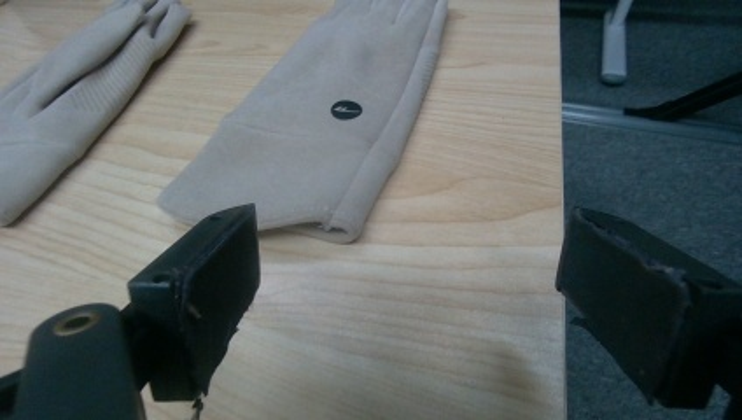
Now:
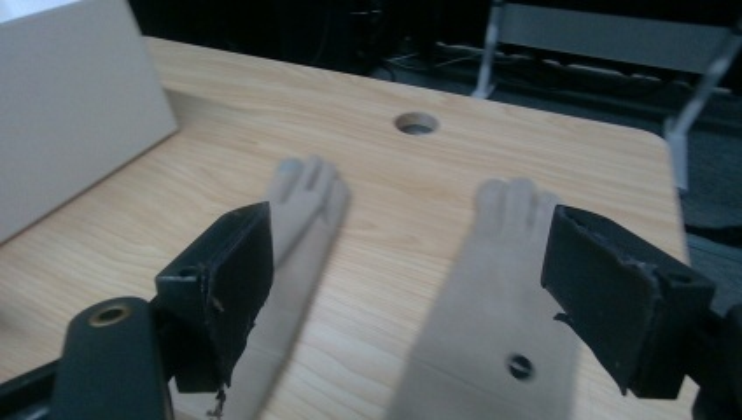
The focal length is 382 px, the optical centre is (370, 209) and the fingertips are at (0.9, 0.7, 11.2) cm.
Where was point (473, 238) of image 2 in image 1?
[316, 21]
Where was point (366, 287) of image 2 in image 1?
[195, 90]
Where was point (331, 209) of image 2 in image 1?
[164, 27]
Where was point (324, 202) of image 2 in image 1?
[149, 15]
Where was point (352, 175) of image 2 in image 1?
[203, 9]
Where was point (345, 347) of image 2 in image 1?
[159, 139]
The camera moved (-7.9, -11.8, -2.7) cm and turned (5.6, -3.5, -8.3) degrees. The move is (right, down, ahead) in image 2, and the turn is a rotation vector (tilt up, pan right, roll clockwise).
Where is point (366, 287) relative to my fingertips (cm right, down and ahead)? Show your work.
In image 1: (195, 90)
Lens distortion: small
Without the rotation = (195, 90) rotated by (-5.6, 3.5, 8.3) degrees = (242, 111)
Parallax in y = 111 − 287 = -176 px
Pixels from centre = 111 − 209 = -98 px
Depth = (focal length × move down − pixels from centre × move ahead) ÷ parallax = (382 × (-11.8) − (-98) × (-2.7)) ÷ (-176) = (-4507.6 − 264.6) ÷ (-176) = -4772.2 ÷ (-176) = 27.1 cm
Right of the camera = (x − centre x) × depth ÷ focal length = (366 − 370) × 27.1 ÷ 382 = -0.3 cm
Down from the camera = (y − centre y) × depth ÷ focal length = (287 − 209) × 27.1 ÷ 382 = 5.5 cm
From the fingertips = (right, down, depth) − fingertips = (-0.3, 5.5, 27.1) − (0.9, 0.7, 11.2) = (-1.2, 4.8, 15.9) cm
Would closing now pinch that exact spot? no
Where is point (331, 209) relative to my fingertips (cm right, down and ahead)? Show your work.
In image 1: (164, 27)
Lens distortion: small
Without the rotation = (164, 27) rotated by (-5.6, 3.5, 8.3) degrees = (225, 51)
Parallax in y = 51 − 209 = -158 px
Pixels from centre = 51 − 209 = -158 px
Depth = (focal length × move down − pixels from centre × move ahead) ÷ parallax = (382 × (-11.8) − (-158) × (-2.7)) ÷ (-158) = (-4507.6 − 426.6) ÷ (-158) = -4934.2 ÷ (-158) = 31.2 cm
Right of the camera = (x − centre x) × depth ÷ focal length = (331 − 370) × 31.2 ÷ 382 = -3.2 cm
Down from the camera = (y − centre y) × depth ÷ focal length = (209 − 209) × 31.2 ÷ 382 = 0.0 cm
From the fingertips = (right, down, depth) − fingertips = (-3.2, 0.0, 31.2) − (0.9, 0.7, 11.2) = (-4.1, -0.7, 20.0) cm
Would closing now pinch that exact spot? no
